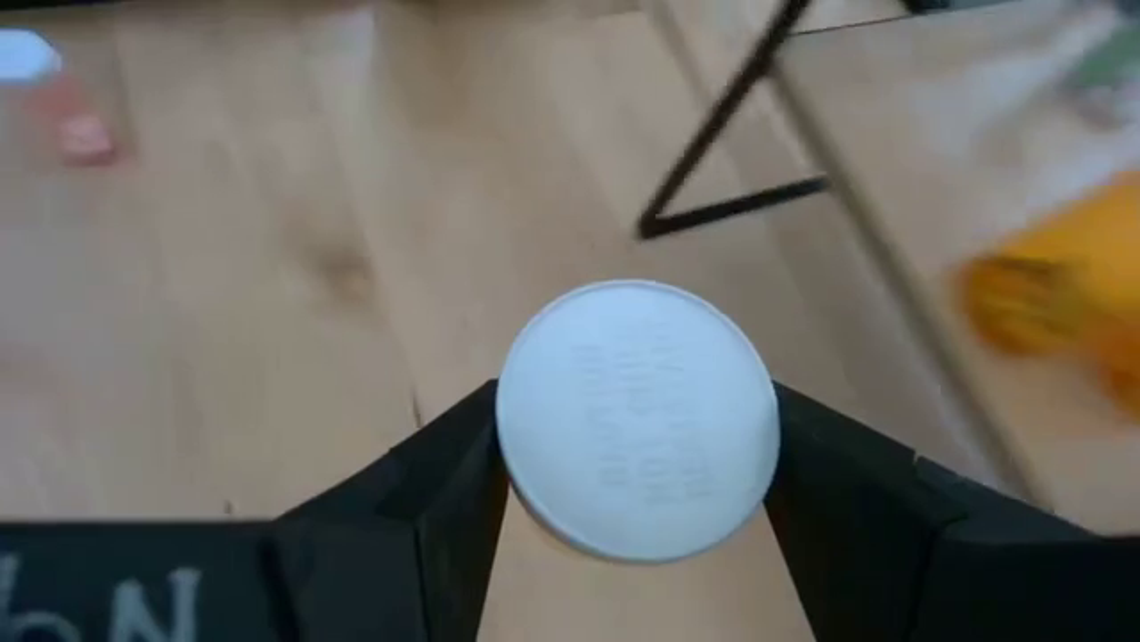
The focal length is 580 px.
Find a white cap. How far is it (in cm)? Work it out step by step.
Position in the image: (638, 419)
Edges: (497, 420), (777, 420)
Apparent size = 777 - 497 = 280 px
Actual size: about 4.4 cm
Depth = focal length * actual size / apparent size = 580 * 4.4 / 280 = 9.1 cm
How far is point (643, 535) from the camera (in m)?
0.08
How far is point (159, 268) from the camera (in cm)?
28.5
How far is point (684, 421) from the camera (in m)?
0.09
